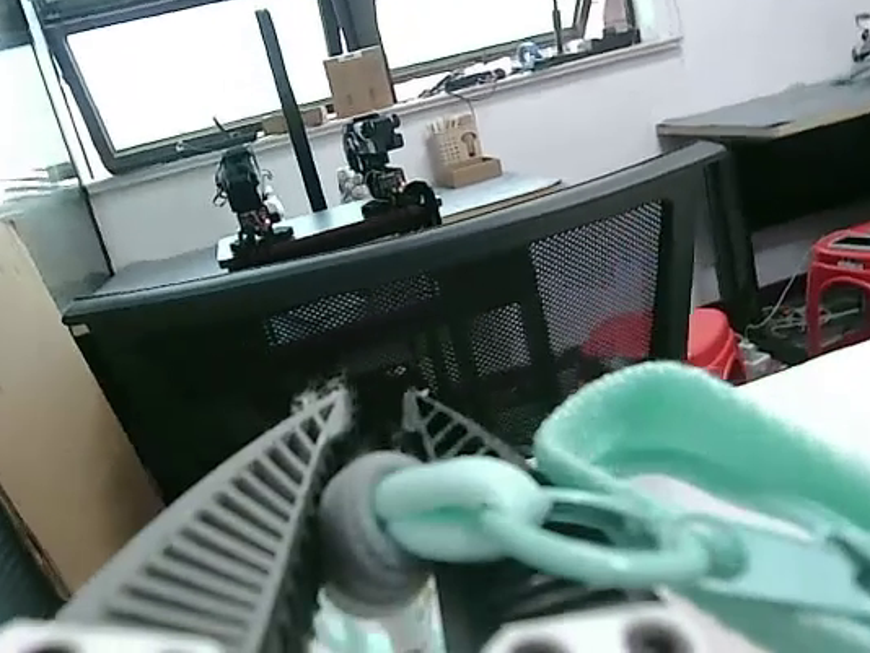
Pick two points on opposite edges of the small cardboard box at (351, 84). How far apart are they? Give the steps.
Actual span ≈ 17.5 cm
Edges: (331, 89), (388, 75)
Span in pixels = √((388 - 331)² + (89 - 75)²) = 59 px
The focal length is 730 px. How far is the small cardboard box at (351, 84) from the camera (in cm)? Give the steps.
Distance from the camera = focal length · actual span / span in pixels = 730 · 17.5 / 59 = 216.5 cm
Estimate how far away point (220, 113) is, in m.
2.250
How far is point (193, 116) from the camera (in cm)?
223.5
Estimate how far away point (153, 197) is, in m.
2.046
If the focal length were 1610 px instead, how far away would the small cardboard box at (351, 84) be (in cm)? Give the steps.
Distance from the camera = focal length · actual span / span in pixels = 1610 · 17.5 / 59 = 477.5 cm
